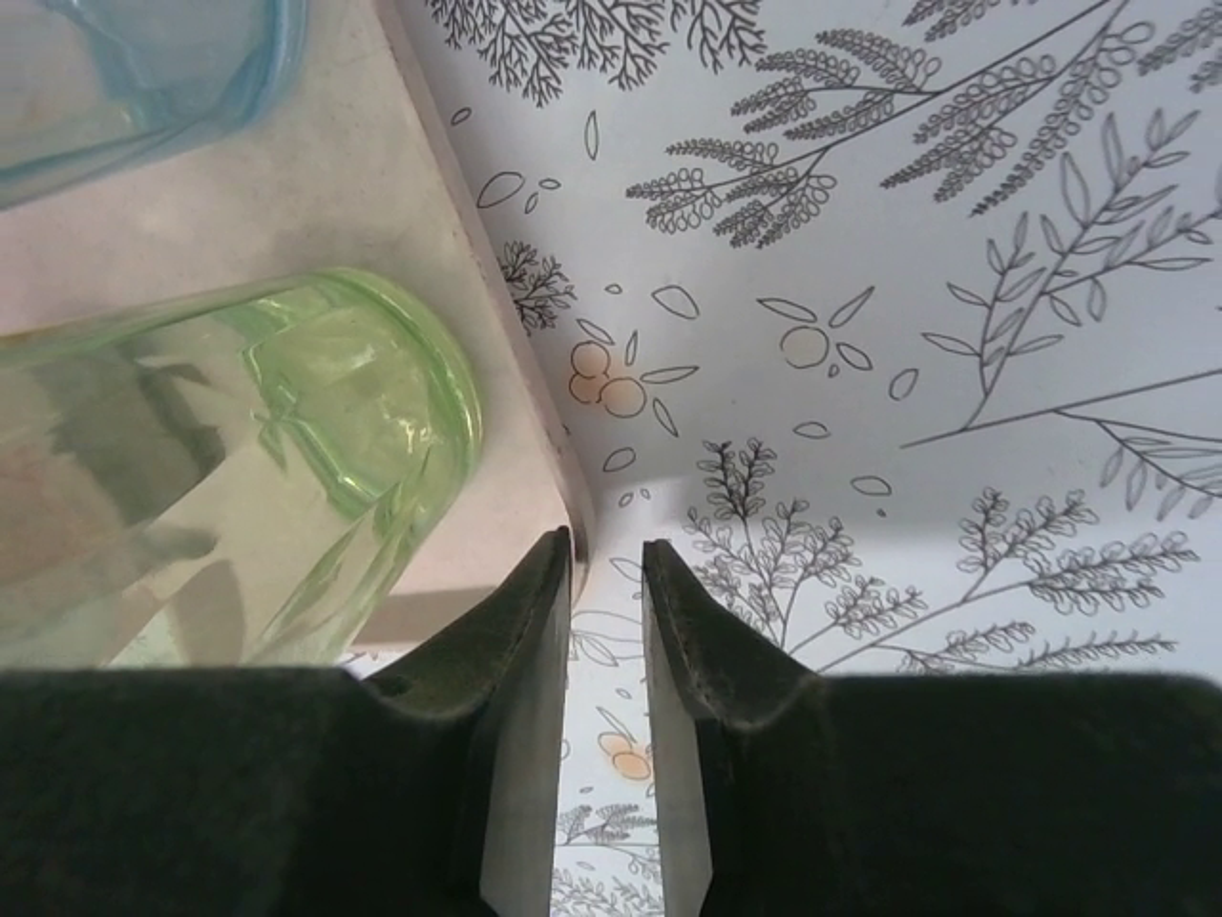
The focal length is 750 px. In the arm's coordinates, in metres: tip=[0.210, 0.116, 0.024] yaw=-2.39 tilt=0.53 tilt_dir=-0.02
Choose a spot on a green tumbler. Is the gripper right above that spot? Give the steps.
Green tumbler: at (287, 440)
Going straight down, the gripper lands at: (633, 514)
Gap right in the picture ≈ -0.068 m
Gap up in the picture ≈ 0.017 m
Picture right, in the arm's axes = (cos(yaw), sin(yaw)) = (cos(-2.39), sin(-2.39)) = (-0.731, -0.683)
Picture up, in the arm's axes = (-sin(yaw), cos(yaw)) = (0.683, -0.731)
Move = gap right · picture right + gap up · picture up = -0.068 · (-0.731, -0.683) + 0.017 · (0.683, -0.731) = (0.061, 0.034) m
Target = tip + move = (0.210, 0.116) + (0.061, 0.034) = (0.271, 0.150) m
Length of the move = √(0.061² + 0.034²) = 0.070 m
Lined up (within 0.02 m)? 0.070 ≥ 0.02, so no
